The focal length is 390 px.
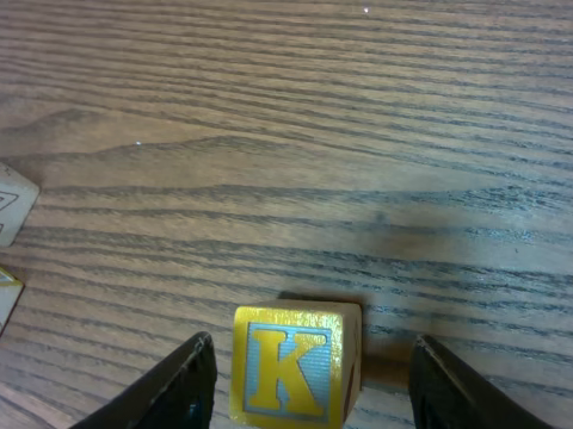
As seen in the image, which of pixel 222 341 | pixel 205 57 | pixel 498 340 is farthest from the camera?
pixel 205 57

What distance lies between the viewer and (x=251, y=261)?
5.41 inches

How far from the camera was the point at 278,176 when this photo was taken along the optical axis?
0.456 feet

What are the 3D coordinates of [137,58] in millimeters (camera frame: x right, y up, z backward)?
(-64, 67, -170)

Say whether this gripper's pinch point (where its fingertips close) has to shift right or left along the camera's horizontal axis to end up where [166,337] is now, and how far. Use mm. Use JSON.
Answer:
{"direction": "left", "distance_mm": 49}

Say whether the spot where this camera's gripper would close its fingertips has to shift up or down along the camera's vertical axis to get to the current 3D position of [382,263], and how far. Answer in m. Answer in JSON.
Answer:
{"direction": "up", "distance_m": 0.019}

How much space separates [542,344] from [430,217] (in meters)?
0.05

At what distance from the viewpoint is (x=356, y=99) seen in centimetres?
13.4

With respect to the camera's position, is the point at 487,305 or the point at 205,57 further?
the point at 205,57

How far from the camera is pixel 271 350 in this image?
0.323 ft

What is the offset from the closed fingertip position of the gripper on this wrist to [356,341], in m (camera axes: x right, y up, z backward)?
(0.015, -0.003, -0.017)

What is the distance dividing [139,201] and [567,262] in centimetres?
14.9

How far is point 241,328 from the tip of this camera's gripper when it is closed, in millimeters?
19

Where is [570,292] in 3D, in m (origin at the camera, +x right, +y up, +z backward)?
(0.080, -0.022, -0.103)

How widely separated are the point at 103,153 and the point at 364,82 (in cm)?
11.2

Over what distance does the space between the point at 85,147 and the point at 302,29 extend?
0.10 meters

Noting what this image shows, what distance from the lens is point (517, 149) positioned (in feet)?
0.37

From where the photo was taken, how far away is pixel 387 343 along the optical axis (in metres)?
0.12

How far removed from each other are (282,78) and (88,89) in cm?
9.2

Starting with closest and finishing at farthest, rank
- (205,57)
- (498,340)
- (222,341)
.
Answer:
(498,340), (222,341), (205,57)

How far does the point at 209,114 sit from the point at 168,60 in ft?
0.11

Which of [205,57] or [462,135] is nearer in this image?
[462,135]

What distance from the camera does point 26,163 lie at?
0.18m

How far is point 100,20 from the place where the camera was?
181 millimetres

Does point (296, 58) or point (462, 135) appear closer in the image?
point (462, 135)

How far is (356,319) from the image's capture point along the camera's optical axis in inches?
4.42

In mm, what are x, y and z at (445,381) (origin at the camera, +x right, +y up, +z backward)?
(29, -31, -69)
